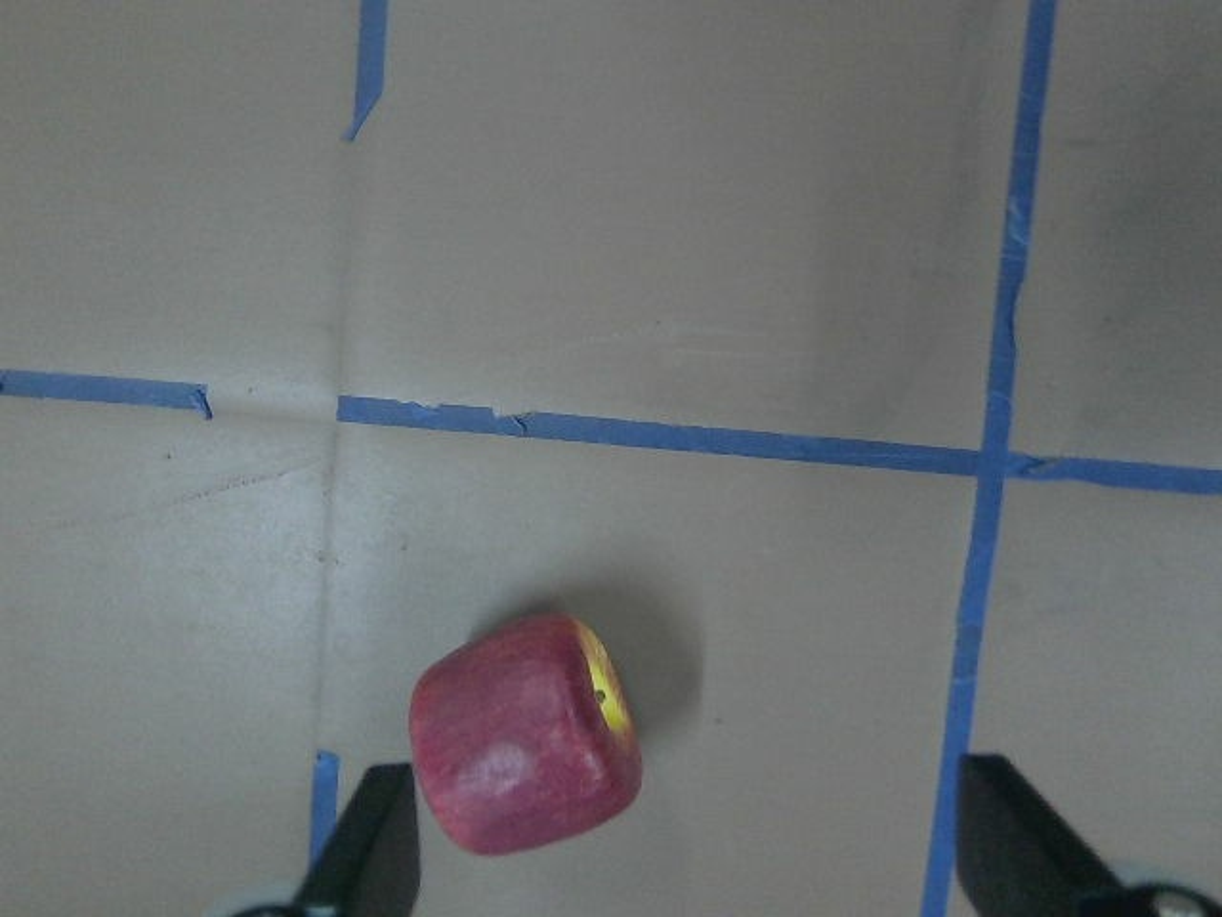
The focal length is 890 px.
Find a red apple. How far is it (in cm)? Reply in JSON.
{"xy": [520, 725], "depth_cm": 28.3}
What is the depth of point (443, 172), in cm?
32.7
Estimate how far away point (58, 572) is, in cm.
34.7
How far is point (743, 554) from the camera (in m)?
0.340
